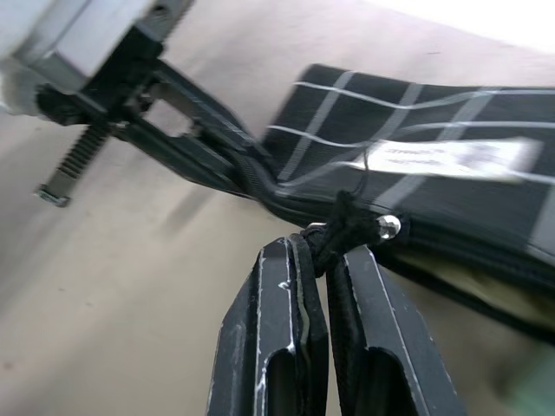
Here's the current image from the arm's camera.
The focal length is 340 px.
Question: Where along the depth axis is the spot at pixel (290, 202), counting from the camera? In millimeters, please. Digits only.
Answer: 124

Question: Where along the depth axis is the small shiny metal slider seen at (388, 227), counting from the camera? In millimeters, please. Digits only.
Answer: 93

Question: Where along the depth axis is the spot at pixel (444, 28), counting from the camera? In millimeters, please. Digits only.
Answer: 208

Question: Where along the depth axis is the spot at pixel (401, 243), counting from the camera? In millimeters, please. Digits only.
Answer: 99

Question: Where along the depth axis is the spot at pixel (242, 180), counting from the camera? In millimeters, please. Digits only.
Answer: 151

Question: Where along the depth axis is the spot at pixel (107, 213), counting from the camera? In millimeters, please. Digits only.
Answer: 203

